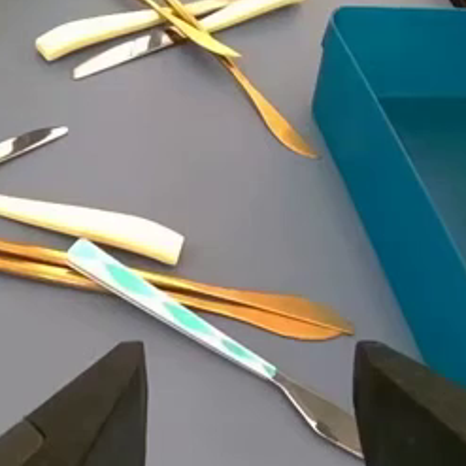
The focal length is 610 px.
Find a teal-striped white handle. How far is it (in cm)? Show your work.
Position in the image: (89, 259)
Endpoints: (72, 247), (268, 378)
Apparent size = √((268 - 72)² + (378 - 247)²) = 236 px
Actual size ≈ 11.8 cm
Distance from the camera = focal length · actual size / apparent size = 610 · 11.8 / 236 = 30.5 cm
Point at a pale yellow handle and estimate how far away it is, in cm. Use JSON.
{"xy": [133, 233], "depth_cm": 32.7}
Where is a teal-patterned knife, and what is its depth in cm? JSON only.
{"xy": [332, 423], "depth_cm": 29.2}
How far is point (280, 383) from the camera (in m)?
0.30
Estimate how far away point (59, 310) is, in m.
0.31
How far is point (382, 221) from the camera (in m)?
0.34
